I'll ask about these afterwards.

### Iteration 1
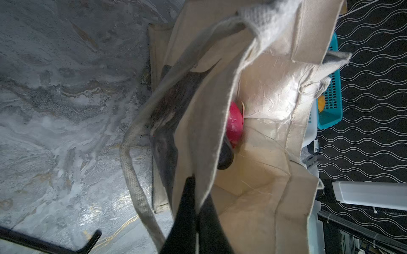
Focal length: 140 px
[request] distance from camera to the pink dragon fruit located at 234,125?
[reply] 0.287m
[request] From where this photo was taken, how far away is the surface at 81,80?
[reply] 0.234m
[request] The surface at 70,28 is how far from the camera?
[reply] 0.228m

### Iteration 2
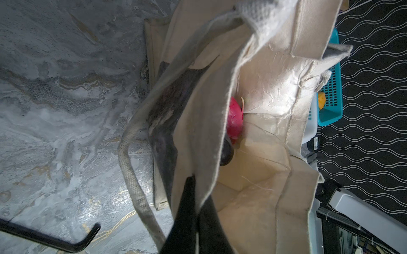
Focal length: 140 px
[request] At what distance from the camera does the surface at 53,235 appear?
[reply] 0.212m
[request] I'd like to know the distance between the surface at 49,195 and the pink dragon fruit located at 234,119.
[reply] 0.314m
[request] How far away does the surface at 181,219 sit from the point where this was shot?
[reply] 0.063m
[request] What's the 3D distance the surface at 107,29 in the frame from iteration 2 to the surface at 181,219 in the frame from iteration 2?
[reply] 0.311m
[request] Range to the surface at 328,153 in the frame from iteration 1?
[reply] 0.665m
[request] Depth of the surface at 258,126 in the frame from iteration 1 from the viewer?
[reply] 0.306m
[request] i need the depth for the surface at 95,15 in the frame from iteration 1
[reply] 0.246m
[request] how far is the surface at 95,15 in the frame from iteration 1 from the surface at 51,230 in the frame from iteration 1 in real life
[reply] 0.329m
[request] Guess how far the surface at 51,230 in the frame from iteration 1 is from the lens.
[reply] 0.212m
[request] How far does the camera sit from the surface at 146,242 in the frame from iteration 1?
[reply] 0.283m
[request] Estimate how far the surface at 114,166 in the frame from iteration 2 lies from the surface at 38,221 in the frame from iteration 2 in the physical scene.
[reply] 0.111m
